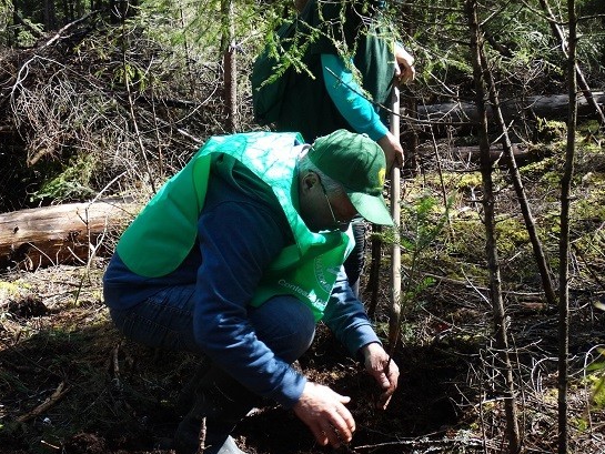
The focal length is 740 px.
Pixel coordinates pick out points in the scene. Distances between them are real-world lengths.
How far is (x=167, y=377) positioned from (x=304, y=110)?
55.1 inches

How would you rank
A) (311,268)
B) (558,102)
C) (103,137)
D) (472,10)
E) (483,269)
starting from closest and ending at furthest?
(472,10), (311,268), (483,269), (103,137), (558,102)

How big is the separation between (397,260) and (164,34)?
299 centimetres

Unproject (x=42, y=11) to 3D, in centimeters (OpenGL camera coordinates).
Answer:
(-723, 599, -2039)

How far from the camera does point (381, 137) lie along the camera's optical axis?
3294 millimetres

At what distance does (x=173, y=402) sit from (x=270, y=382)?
45.5 inches

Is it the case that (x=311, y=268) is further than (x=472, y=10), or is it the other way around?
(x=311, y=268)

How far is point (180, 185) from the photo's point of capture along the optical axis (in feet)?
8.22

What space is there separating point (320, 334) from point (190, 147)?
3503 millimetres

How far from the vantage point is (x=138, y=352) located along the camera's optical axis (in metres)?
3.69

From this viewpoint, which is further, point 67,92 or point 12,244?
point 67,92

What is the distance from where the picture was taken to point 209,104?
23.7 feet

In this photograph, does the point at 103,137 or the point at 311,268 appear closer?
the point at 311,268

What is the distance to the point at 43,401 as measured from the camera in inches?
133

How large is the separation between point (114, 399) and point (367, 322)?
4.09 feet

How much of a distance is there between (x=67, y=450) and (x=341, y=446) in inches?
41.6

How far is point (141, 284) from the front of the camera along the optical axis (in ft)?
8.78

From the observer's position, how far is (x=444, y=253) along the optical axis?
458cm

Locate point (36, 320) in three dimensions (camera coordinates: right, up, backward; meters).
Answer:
(-1.53, -0.53, -4.22)

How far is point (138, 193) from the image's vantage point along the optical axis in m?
5.61

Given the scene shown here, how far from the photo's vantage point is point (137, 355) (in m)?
3.67

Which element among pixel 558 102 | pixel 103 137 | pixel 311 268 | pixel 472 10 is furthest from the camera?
pixel 558 102

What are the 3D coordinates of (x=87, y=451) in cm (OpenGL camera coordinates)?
(-81, -84, -278)
